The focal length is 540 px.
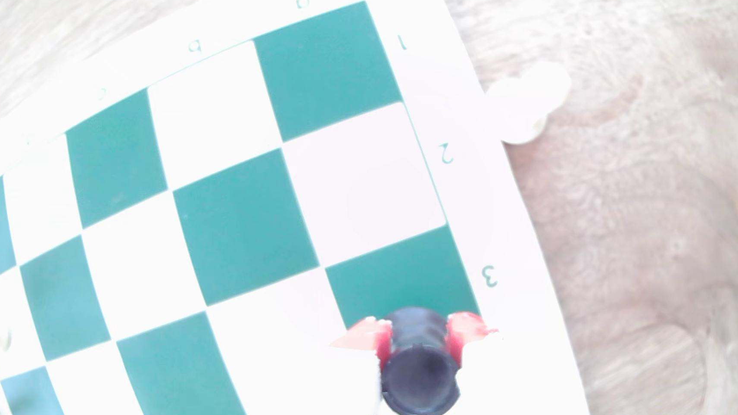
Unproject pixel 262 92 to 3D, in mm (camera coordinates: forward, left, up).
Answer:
(155, 32, 35)

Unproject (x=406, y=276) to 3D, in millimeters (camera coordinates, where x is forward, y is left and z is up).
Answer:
(148, -10, -19)

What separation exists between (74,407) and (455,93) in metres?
0.168

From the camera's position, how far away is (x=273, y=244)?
0.493 ft

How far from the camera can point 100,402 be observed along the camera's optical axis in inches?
5.78

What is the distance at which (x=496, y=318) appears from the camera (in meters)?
0.146

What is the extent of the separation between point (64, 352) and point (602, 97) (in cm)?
20.1

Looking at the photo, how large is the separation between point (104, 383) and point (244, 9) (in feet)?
0.436

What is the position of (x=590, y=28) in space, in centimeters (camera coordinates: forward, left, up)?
(15.4, -7.2, 6.1)

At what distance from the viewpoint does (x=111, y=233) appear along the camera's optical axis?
15.2 centimetres

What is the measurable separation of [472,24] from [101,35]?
131 millimetres

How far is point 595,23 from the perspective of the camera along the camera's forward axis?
6.07 inches

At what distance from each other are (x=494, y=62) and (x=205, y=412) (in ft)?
0.460

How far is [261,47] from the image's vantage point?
0.156 m

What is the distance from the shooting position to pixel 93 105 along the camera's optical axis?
15.7 centimetres

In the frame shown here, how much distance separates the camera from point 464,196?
5.89 inches

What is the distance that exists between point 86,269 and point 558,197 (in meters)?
0.152

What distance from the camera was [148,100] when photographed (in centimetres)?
15.6
